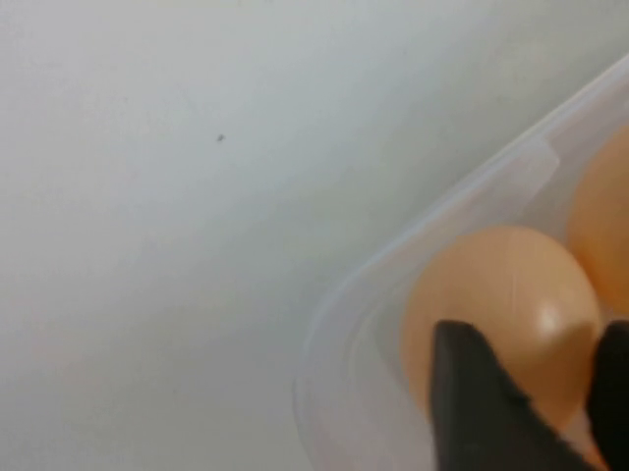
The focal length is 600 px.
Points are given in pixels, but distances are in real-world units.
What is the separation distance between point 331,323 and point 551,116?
0.300 ft

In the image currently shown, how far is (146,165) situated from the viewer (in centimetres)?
21.0

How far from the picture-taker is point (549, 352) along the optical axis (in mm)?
118

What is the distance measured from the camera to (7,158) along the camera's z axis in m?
0.223

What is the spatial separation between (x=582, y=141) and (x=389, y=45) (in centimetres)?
6.8

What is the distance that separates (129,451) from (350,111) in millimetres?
132

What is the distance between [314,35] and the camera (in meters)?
0.205

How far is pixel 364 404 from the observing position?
174 mm

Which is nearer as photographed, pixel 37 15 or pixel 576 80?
pixel 576 80

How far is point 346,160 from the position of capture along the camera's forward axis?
19.4 centimetres

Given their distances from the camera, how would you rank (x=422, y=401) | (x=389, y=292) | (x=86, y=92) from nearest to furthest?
1. (x=422, y=401)
2. (x=389, y=292)
3. (x=86, y=92)

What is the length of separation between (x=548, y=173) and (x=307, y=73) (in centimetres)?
8.5

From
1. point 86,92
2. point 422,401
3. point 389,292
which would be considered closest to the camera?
point 422,401

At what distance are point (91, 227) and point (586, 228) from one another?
15.8cm

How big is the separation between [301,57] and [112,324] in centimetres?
11.1

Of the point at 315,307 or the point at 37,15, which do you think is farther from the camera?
the point at 37,15

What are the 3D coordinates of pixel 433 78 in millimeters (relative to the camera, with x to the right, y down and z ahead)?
(38, -52, 193)

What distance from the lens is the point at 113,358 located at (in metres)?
0.201

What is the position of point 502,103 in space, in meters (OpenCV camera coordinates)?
(0.058, -0.043, 0.187)

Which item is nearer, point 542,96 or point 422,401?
point 422,401

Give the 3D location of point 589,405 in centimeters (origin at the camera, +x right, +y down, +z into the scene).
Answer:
(5.4, 3.3, 12.1)

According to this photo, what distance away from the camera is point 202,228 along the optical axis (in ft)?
0.662

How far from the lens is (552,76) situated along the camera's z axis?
0.606 feet
